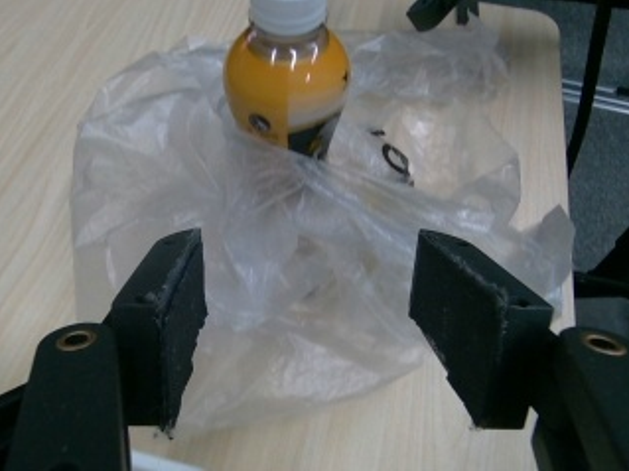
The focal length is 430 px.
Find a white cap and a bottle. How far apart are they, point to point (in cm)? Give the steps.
White cap: pixel (294, 18), depth ≈ 16.3 cm
Bottle: pixel (288, 64), depth ≈ 17.7 cm
Offset in the image plane ≈ 1.2 cm
Depth offset = 17.7 - 16.3 = 1.4 cm
Distance = √(offset in the image plane² + depth offset²) = √(1.2² + 1.4²) = 1.8 cm
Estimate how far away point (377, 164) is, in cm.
28.7
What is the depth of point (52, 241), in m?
0.295
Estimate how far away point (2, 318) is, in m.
0.269
